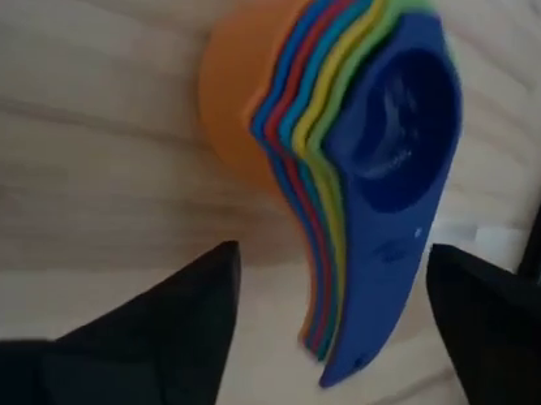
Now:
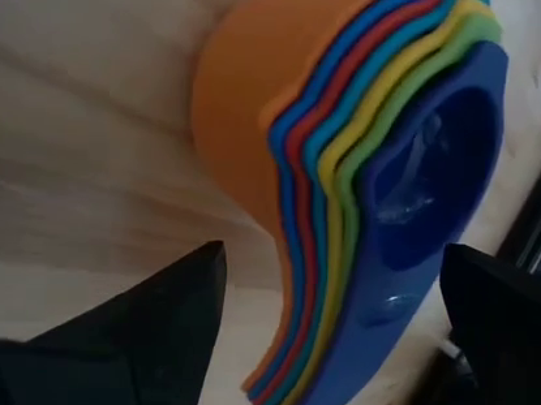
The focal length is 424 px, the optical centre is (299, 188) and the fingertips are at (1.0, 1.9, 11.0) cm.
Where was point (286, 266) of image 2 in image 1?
[301, 232]
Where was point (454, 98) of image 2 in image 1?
[395, 63]
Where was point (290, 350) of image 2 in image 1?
[323, 301]
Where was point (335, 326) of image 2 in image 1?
[347, 275]
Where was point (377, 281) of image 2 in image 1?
[373, 228]
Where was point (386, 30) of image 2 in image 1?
[324, 24]
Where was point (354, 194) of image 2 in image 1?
[327, 161]
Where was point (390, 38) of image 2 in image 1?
[329, 29]
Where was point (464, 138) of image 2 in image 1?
[427, 93]
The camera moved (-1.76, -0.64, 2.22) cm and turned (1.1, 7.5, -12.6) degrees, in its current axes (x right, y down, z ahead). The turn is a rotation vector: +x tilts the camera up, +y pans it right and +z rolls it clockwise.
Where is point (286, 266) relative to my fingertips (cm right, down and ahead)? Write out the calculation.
In image 1: (301, 232)
Lens distortion: small
Corrected for the turn = (301, 232) rotated by (-1.1, -7.5, 12.6) degrees = (235, 234)
Disparity in x = 235 − 286 = -51 px
Pixels from centre = 235 − 299 = -64 px
Depth = (focal length × move right − pixels from centre × move ahead) ÷ disparity = (424 × (-1.76) − (-64) × 2.22) ÷ (-51) = (-746.24 − (-142.08)) ÷ (-51) = -604.16 ÷ (-51) = 11.8 cm
Right of the camera = (x − centre x) × depth ÷ focal length = (286 − 299) × 11.8 ÷ 424 = -0.4 cm
Down from the camera = (y − centre y) × depth ÷ focal length = (266 − 188) × 11.8 ÷ 424 = 2.2 cm
Offset = (right, down, depth) − fingertips = (-0.4, 2.2, 11.8) − (1.0, 1.9, 11.0) = (-1.4, 0.3, 0.8) cm
Would the fingertips close on that exact spot? maybe
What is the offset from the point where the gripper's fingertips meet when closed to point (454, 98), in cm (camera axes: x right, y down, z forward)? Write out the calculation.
In image 1: (395, 63)
Lens distortion: small
Corrected for the turn = (395, 63) rotated by (-1.1, -7.5, 12.6) degrees = (361, 92)
Disparity in x = 361 − 454 = -93 px
Pixels from centre = 361 − 299 = 62 px
Depth = (focal length × move right − pixels from centre × move ahead) ÷ disparity = (424 × (-1.76) − 62 × 2.22) ÷ (-93) = (-746.24 − 137.64) ÷ (-93) = -883.88 ÷ (-93) = 9.5 cm
Right of the camera = (x − centre x) × depth ÷ focal length = (454 − 299) × 9.5 ÷ 424 = 3.5 cm
Down from the camera = (y − centre y) × depth ÷ focal length = (98 − 188) × 9.5 ÷ 424 = -2.0 cm
Offset = (right, down, depth) − fingertips = (3.5, -2.0, 9.5) − (1.0, 1.9, 11.0) = (2.5, -3.9, -1.5) cm
Would the fingertips close on that exact spot? no
